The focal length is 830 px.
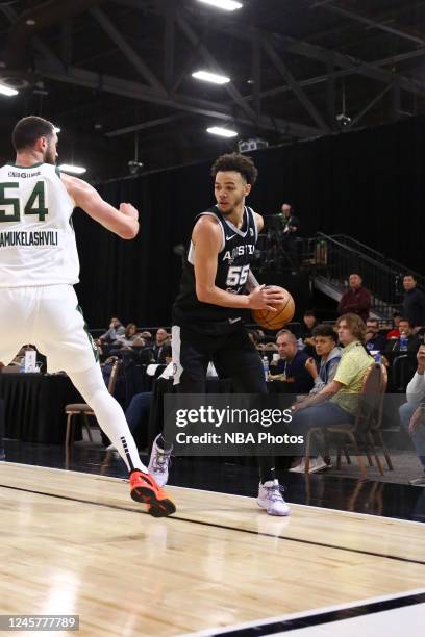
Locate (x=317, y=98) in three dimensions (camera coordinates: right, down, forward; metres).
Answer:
(2.35, -4.95, 18.77)

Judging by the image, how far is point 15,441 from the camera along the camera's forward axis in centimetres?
894

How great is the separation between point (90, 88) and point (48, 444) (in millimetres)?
11373

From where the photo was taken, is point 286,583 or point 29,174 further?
point 29,174

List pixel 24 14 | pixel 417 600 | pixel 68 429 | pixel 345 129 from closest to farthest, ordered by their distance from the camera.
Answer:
1. pixel 417 600
2. pixel 68 429
3. pixel 24 14
4. pixel 345 129

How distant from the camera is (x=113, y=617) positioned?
205 centimetres

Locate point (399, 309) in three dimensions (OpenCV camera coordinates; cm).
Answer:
(327, -15, 1461)

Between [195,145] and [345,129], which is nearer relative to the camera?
[345,129]

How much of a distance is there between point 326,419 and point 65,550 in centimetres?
321

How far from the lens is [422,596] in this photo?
7.64 feet

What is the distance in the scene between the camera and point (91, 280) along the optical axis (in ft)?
67.6

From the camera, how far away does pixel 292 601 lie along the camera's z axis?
2.26 meters

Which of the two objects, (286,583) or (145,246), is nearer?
(286,583)

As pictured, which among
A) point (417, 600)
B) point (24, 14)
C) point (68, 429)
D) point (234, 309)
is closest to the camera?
point (417, 600)

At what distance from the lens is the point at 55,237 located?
133 inches

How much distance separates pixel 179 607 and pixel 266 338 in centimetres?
1032

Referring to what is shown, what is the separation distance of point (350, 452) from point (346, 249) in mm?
8958

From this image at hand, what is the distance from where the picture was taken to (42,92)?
15.9m

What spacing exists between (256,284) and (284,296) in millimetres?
310

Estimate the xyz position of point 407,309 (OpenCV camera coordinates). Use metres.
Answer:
(2.77, -0.13, 11.82)

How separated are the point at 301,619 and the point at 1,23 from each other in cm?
1500

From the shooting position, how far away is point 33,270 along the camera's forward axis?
10.8 feet

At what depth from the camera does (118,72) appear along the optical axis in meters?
17.0
